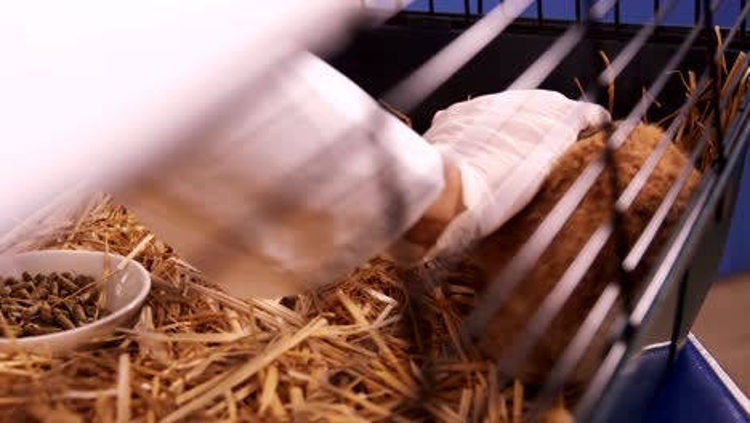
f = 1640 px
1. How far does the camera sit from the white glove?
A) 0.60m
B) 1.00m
B)
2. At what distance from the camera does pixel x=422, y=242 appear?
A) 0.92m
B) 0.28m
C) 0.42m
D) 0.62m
A)
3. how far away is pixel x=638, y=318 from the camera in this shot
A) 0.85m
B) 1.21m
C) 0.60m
A)
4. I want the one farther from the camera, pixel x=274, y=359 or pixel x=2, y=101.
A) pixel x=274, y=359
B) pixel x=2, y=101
A)
